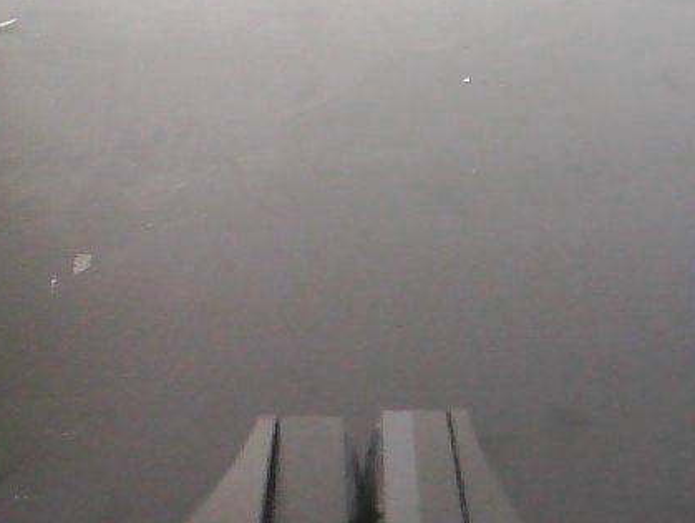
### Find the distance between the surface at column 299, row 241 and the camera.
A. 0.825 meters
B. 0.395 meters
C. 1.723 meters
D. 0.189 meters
B

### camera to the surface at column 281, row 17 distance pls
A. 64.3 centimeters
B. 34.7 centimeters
A

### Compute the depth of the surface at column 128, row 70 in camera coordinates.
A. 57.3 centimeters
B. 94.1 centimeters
A

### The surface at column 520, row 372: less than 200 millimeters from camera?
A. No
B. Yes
A

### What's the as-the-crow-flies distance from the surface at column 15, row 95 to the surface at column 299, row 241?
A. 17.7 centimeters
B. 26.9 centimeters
B

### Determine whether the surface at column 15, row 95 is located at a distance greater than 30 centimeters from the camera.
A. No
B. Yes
B

